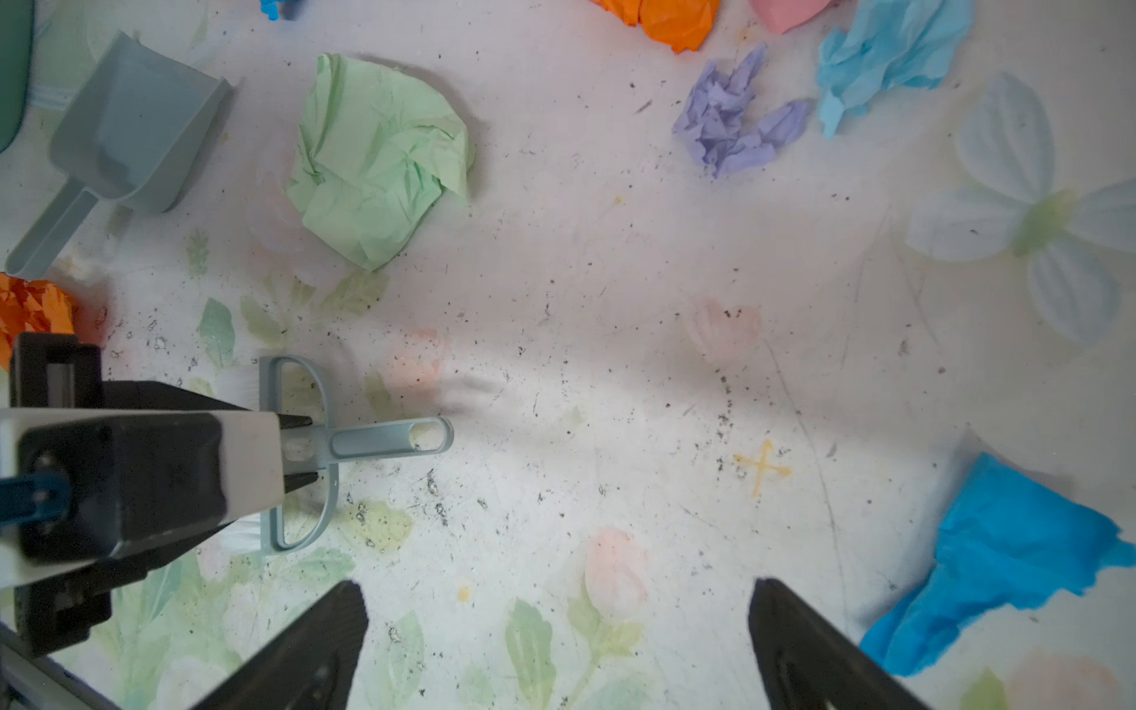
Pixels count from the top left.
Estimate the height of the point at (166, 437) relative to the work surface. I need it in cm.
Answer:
approx. 14.0 cm
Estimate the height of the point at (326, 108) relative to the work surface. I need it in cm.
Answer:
approx. 2.1 cm
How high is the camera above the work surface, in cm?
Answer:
approx. 21.4 cm
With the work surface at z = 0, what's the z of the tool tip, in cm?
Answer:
approx. 12.0 cm
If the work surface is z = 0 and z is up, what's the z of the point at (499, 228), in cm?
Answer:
approx. 0.0 cm
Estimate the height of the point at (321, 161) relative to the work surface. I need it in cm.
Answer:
approx. 1.7 cm
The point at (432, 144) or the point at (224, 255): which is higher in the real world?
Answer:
the point at (432, 144)
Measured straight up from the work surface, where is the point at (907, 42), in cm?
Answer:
approx. 2.1 cm
